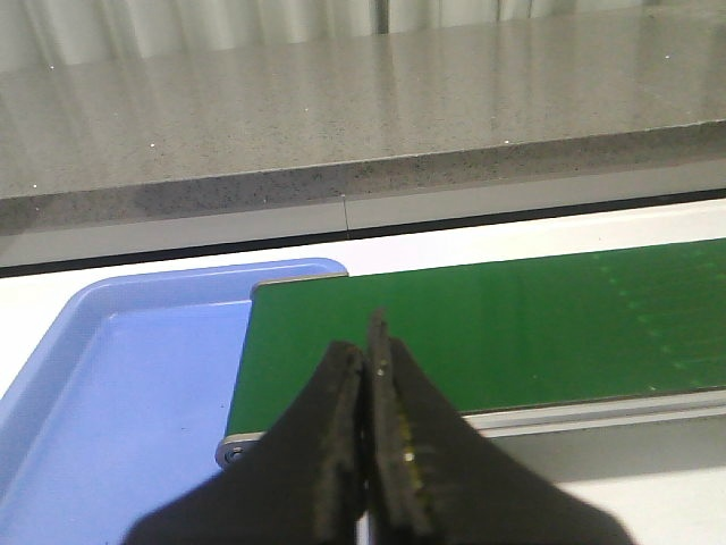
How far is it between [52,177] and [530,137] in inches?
20.48

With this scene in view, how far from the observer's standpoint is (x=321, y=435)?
0.075 metres

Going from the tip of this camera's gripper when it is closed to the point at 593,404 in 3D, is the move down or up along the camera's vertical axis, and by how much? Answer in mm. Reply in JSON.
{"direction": "down", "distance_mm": 56}

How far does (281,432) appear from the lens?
75mm

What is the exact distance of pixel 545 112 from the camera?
0.656 m

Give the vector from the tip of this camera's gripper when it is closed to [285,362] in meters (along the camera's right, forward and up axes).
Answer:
(-0.053, 0.262, -0.043)

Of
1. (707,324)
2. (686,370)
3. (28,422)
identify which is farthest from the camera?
(28,422)

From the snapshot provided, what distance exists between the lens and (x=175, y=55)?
1.067 metres

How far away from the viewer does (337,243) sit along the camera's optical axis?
25.02 inches

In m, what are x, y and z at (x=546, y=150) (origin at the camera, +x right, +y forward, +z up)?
(0.194, 0.597, 0.105)

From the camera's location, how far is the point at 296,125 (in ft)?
2.288

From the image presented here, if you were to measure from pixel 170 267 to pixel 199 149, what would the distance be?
0.466 ft

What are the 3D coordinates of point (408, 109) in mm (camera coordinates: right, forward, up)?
(58, 713, 179)

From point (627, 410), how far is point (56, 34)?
112.8cm

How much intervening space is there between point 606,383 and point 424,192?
327 millimetres

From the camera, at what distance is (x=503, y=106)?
690 mm

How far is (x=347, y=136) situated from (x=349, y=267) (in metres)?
0.163

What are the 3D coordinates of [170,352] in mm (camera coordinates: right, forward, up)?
(-170, 495, -90)

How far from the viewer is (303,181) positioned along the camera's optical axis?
0.599 m

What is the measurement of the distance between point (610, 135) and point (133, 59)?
0.875 meters

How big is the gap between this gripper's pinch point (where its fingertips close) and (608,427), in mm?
276

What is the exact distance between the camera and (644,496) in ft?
1.143

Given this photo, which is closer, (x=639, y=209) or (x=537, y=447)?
(x=537, y=447)

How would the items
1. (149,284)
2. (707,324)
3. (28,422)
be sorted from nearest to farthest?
(707,324) → (28,422) → (149,284)

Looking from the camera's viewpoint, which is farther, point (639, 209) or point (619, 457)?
point (639, 209)

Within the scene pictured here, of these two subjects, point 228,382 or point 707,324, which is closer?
point 707,324

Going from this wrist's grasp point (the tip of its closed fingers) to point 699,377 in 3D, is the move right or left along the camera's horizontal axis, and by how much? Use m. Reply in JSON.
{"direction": "right", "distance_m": 0.197}
